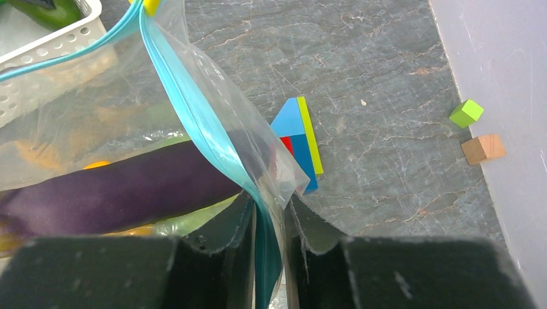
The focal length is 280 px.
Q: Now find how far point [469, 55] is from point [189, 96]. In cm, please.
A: 47.1 cm
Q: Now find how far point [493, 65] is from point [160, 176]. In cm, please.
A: 45.5 cm
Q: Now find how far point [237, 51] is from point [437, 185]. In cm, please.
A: 31.5 cm
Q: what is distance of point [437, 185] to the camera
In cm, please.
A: 34.9 cm
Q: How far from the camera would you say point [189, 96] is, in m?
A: 0.113 m
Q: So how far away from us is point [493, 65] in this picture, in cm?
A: 38.7 cm
